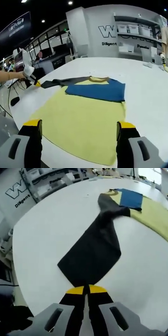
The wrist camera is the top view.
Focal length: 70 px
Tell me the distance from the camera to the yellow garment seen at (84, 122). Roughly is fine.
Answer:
~0.22 meters
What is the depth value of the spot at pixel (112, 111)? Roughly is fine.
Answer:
~0.25 meters
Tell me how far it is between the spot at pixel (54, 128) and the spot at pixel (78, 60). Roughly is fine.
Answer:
~0.95 meters
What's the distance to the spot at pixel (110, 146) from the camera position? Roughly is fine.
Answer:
~0.14 meters
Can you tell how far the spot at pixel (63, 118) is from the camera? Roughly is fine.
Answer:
~0.25 meters
